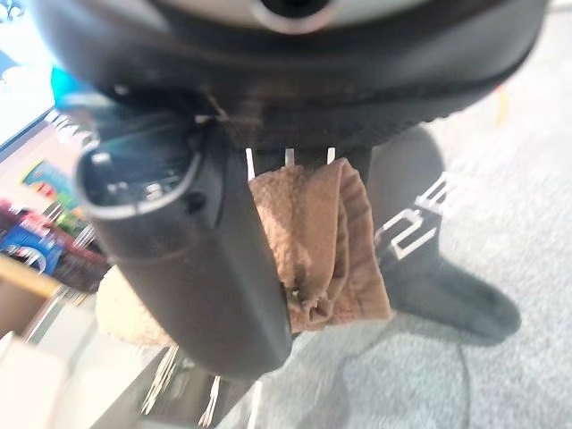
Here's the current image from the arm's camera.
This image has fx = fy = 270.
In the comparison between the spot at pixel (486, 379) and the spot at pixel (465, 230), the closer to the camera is the spot at pixel (486, 379).
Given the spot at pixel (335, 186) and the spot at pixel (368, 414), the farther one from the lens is the spot at pixel (368, 414).
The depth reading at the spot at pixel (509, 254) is 0.418 m.
